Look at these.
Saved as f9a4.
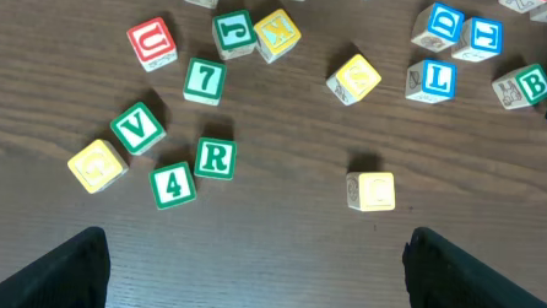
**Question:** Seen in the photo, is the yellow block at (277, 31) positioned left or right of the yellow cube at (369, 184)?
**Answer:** Left

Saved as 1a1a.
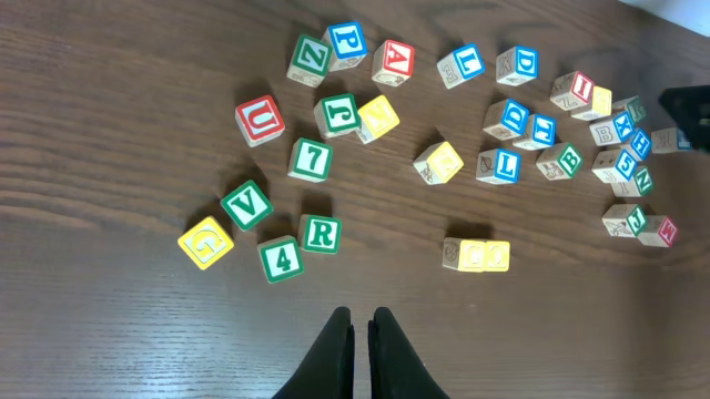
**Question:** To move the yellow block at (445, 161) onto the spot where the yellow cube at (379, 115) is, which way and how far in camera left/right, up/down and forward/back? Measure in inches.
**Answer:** 2.6 inches left, 1.5 inches up and 1.0 inches back

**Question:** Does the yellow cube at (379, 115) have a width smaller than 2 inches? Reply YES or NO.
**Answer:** YES

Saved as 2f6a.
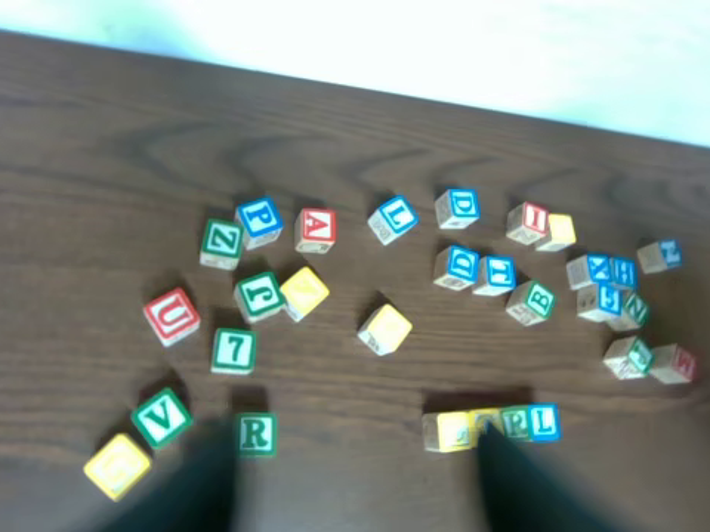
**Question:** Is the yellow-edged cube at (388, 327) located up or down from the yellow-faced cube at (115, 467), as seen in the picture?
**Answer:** Up

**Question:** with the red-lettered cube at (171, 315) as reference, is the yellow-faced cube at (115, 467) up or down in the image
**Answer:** Down

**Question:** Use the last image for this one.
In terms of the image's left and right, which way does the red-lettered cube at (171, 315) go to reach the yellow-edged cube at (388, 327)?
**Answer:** Right

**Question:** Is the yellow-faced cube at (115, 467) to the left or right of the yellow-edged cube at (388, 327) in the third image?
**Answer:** Left

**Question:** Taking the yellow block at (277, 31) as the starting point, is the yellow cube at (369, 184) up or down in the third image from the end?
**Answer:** Down

